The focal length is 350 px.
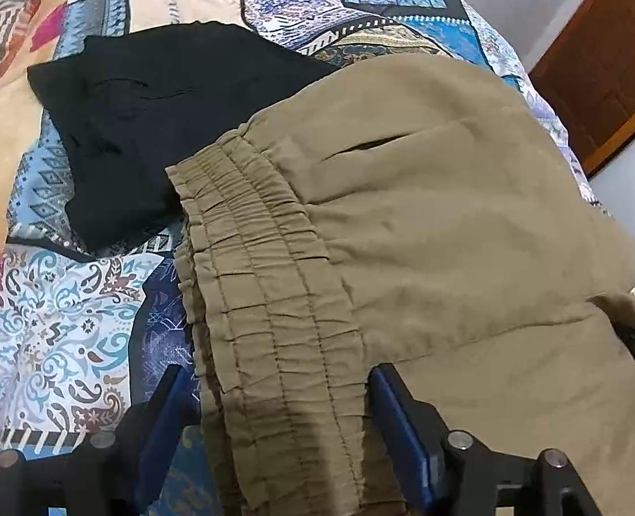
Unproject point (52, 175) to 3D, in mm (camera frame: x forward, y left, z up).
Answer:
(197, 192, 66)

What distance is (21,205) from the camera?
17.2 cm

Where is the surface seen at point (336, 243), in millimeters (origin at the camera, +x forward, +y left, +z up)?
(136, -7, 6)

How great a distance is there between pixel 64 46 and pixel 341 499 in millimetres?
454

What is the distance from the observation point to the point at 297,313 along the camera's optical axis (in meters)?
0.115

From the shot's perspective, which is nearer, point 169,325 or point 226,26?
point 169,325

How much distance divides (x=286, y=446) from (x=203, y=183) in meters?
0.132

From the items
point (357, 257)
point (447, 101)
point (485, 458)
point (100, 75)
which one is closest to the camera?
point (485, 458)

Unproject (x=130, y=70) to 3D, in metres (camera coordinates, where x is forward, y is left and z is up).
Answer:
(0.270, 0.175, 0.189)

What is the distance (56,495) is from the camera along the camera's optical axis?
4.5 centimetres

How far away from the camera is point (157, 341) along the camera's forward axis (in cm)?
15.2

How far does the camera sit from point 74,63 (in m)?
0.251

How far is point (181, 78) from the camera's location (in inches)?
11.38

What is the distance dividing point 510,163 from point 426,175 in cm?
6.2

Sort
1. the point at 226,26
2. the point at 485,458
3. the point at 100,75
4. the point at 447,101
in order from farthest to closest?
the point at 226,26 → the point at 100,75 → the point at 447,101 → the point at 485,458

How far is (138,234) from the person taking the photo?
0.706 ft

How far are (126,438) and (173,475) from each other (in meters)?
0.053

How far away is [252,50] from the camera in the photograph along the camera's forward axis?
330mm

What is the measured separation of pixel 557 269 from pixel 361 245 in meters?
0.097

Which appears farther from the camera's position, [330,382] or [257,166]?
[257,166]

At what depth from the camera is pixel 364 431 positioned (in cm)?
9.7

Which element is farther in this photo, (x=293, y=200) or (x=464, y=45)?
(x=464, y=45)

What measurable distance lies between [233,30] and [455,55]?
0.253 metres
